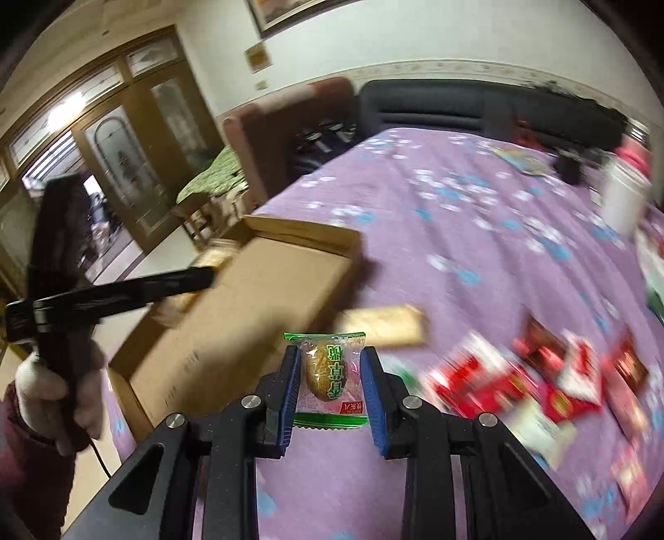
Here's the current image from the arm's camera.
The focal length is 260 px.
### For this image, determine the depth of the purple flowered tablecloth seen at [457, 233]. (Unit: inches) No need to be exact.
11

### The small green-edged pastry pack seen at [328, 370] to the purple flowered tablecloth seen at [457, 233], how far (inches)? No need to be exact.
10

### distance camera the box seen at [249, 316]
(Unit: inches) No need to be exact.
11

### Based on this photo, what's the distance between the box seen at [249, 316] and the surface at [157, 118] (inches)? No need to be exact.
126

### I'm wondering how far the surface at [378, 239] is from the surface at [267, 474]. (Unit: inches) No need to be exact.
11

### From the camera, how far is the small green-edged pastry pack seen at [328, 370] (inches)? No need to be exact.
5

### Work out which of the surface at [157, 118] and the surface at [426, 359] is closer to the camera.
surface at [426, 359]

